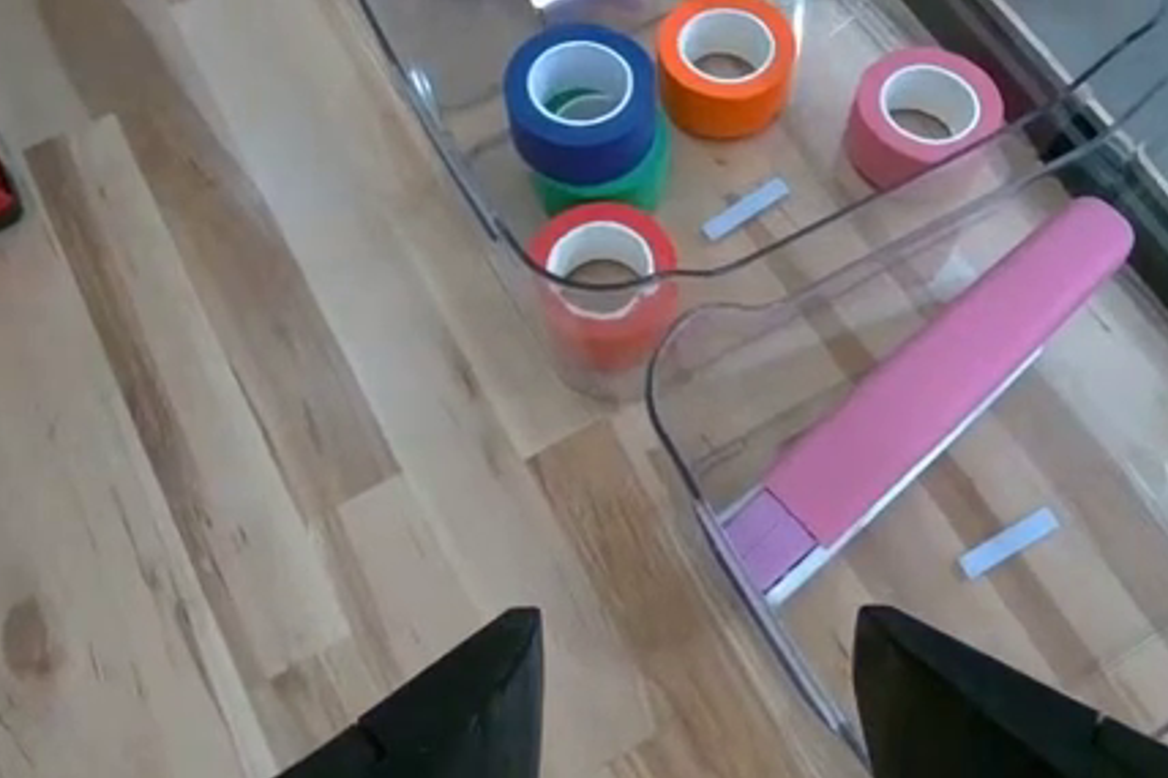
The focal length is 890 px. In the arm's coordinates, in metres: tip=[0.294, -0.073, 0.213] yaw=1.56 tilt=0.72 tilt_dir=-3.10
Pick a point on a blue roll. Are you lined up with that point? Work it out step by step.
Blue roll: pixel (585, 143)
Spot straight below the gripper: (679, 764)
Offset right in the image ≈ -0.032 m
Offset up in the image ≈ 0.229 m
Image right, in the arm's axes = (cos(yaw), sin(yaw)) = (cos(1.56), sin(1.56)) = (0.011, 1.000)
Image up, in the arm's axes = (-sin(yaw), cos(yaw)) = (-1.000, 0.011)
Move = offset right × image right + offset up × image up = -0.032 × (0.011, 1.000) + 0.229 × (-1.000, 0.011) = (-0.229, -0.029) m
Target = tip + move = (0.294, -0.073) + (-0.229, -0.029) = (0.065, -0.102) m
Distance to move = √((-0.229)² + (-0.029)²) = 0.231 m
Lined up (within 0.02 m)? 0.231 ≥ 0.02, so no
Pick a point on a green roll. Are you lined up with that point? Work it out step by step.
Green roll: pixel (631, 189)
Spot straight below the gripper: (679, 764)
Offset right in the image ≈ -0.015 m
Offset up in the image ≈ 0.229 m
Image right, in the arm's axes = (cos(yaw), sin(yaw)) = (cos(1.56), sin(1.56)) = (0.011, 1.000)
Image up, in the arm's axes = (-sin(yaw), cos(yaw)) = (-1.000, 0.011)
Move = offset right × image right + offset up × image up = -0.015 × (0.011, 1.000) + 0.229 × (-1.000, 0.011) = (-0.229, -0.012) m
Target = tip + move = (0.294, -0.073) + (-0.229, -0.012) = (0.065, -0.085) m
Distance to move = √((-0.229)² + (-0.012)²) = 0.229 m
Lined up (within 0.02 m)? 0.229 ≥ 0.02, so no
